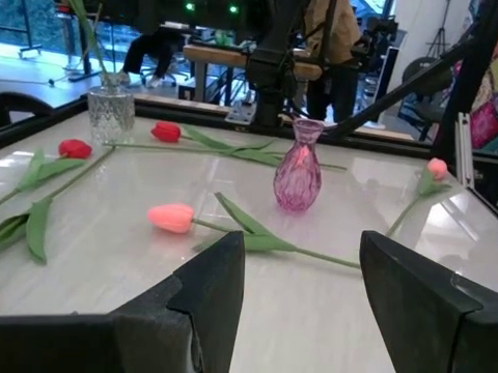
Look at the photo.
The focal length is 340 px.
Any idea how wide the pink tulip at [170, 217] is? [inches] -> 1.1 in.
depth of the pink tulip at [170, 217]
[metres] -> 0.339 m.
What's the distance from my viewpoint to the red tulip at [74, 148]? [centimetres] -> 45.9 cm.
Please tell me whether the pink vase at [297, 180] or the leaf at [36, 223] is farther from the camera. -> The pink vase.
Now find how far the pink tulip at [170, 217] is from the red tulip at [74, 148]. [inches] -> 8.8 in.
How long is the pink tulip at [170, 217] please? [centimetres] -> 4.3 cm.
